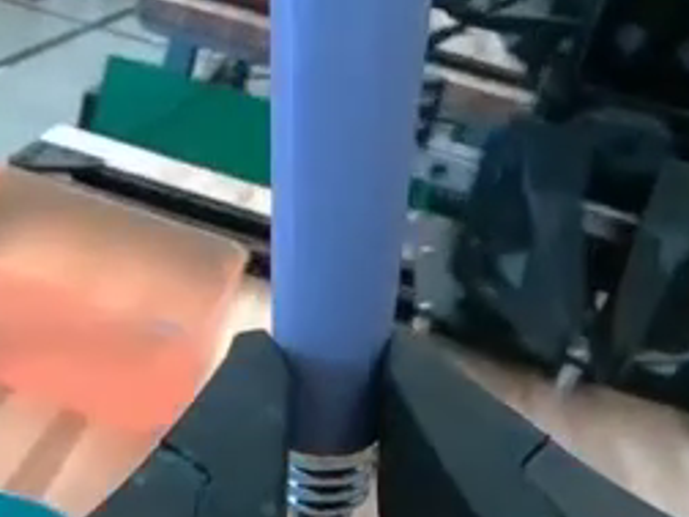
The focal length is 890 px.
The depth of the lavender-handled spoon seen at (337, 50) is 85 millimetres.
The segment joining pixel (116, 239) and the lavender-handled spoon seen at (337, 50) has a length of 473 millimetres.
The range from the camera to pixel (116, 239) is 536 millimetres.
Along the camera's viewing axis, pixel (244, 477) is 69 millimetres out.
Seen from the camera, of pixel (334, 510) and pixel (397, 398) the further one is pixel (334, 510).
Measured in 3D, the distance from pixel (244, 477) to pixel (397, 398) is 23 millimetres.
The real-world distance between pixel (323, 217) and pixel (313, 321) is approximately 13 millimetres.
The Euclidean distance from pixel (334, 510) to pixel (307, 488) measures 5 millimetres.
